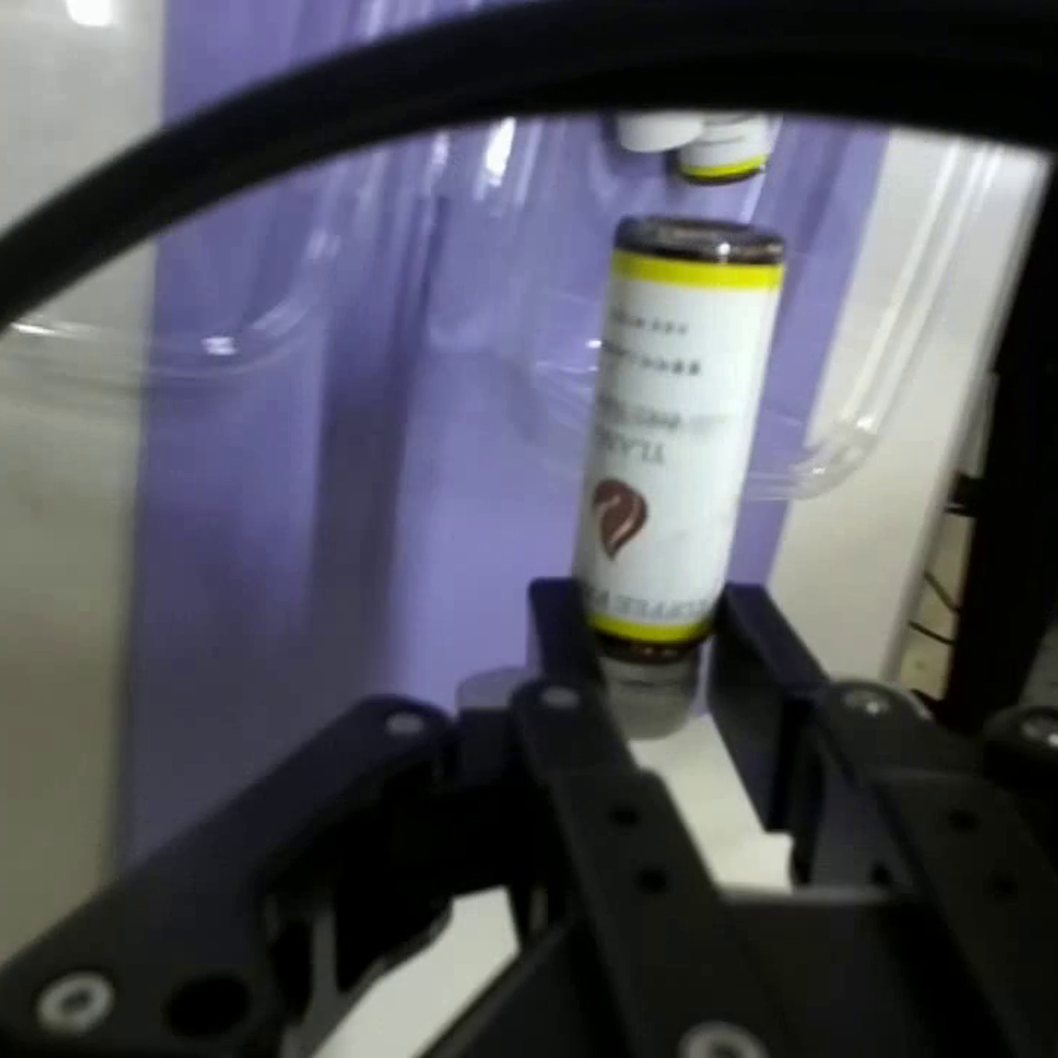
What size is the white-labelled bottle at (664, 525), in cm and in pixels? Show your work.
Real size ≈ 7.8 cm
Edge pixels: (637, 738), (703, 219)
Size in the image = √((703 − 637)² + (738 − 219)²) = 523 px
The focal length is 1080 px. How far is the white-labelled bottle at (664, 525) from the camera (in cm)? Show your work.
Distance from the camera = focal length × real size ÷ size in the image = 1080 × 7.8 ÷ 523 = 16.1 cm
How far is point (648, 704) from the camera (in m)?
0.166
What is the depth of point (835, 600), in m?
0.461
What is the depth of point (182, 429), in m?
0.241
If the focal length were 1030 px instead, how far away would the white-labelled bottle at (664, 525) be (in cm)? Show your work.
Distance from the camera = focal length × real size ÷ size in the image = 1030 × 7.8 ÷ 523 = 15.4 cm
